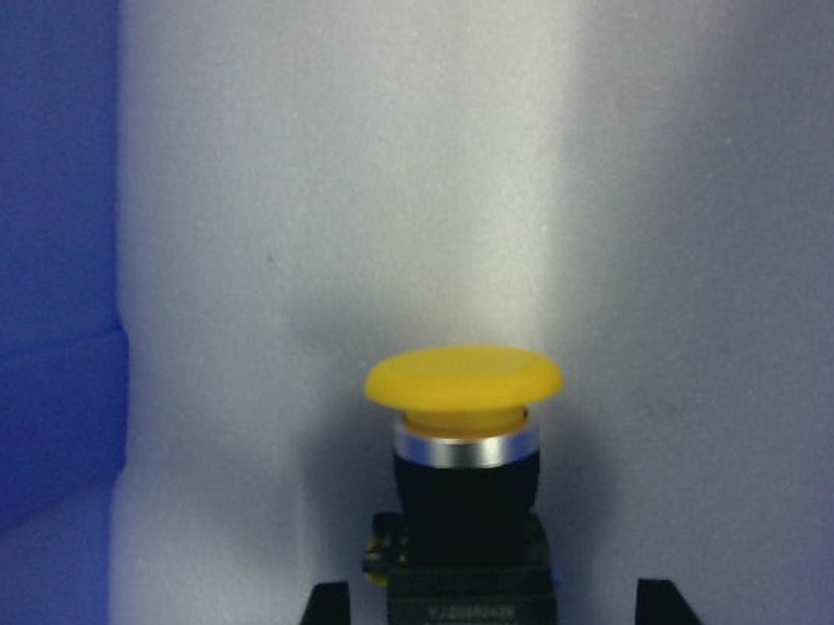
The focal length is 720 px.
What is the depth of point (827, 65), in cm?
15.4
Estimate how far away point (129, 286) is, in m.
0.16
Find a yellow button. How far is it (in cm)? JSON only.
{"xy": [461, 390], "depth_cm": 13.6}
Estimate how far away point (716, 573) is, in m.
0.17
